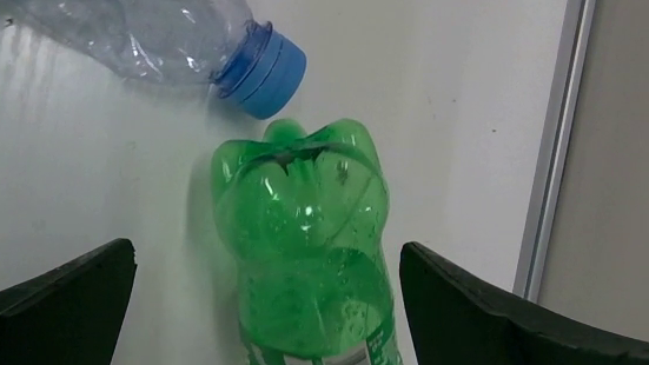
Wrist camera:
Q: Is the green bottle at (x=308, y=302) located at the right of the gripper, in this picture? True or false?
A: true
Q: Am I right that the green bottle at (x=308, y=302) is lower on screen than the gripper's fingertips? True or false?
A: true
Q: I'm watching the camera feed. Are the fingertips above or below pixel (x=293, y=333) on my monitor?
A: above
